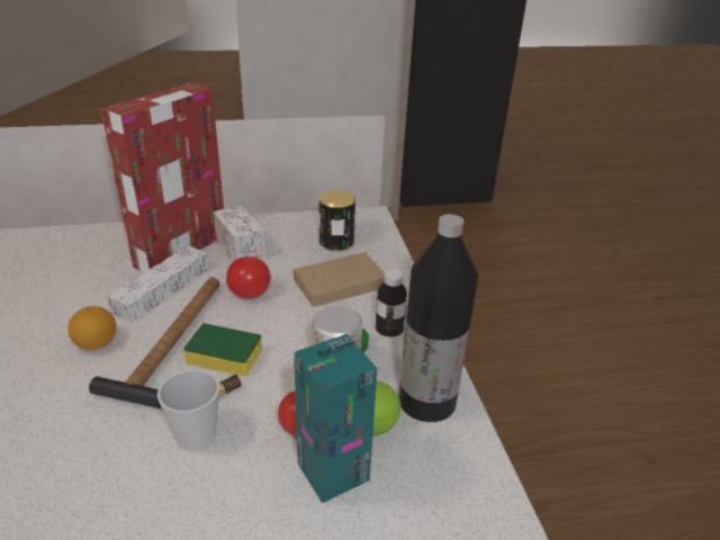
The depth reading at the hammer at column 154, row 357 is 95 cm.
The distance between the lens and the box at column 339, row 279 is 114 cm.
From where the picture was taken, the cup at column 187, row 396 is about 85 cm away.
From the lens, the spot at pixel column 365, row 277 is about 115 cm away.
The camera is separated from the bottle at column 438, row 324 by 79 cm.
